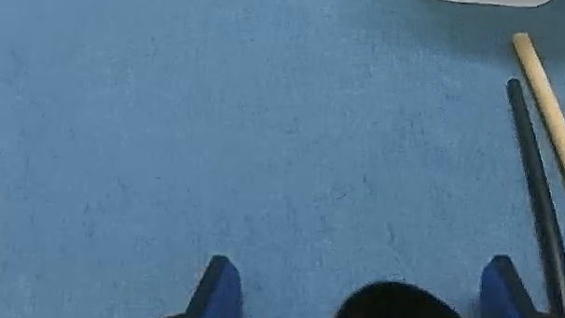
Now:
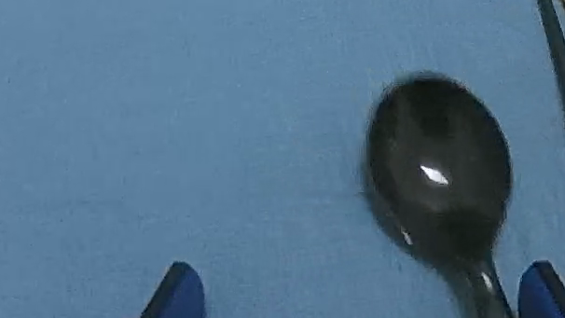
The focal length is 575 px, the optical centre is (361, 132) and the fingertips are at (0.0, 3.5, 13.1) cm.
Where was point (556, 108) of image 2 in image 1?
[532, 247]
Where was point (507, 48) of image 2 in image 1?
[481, 186]
